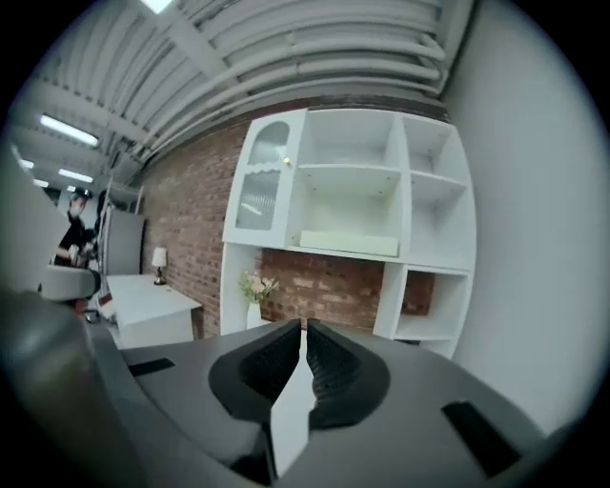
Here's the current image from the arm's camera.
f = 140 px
Between the spot at pixel (274, 254) and the spot at pixel (226, 272), the one that comes first in depth is the spot at pixel (226, 272).
Between the spot at pixel (320, 296) and the spot at pixel (429, 189), the one that comes first in depth is the spot at pixel (429, 189).
Between the spot at pixel (425, 146) and the spot at pixel (404, 179), the one that comes first in depth is the spot at pixel (404, 179).
In camera coordinates, the spot at pixel (328, 294) has a depth of 29.8 inches.
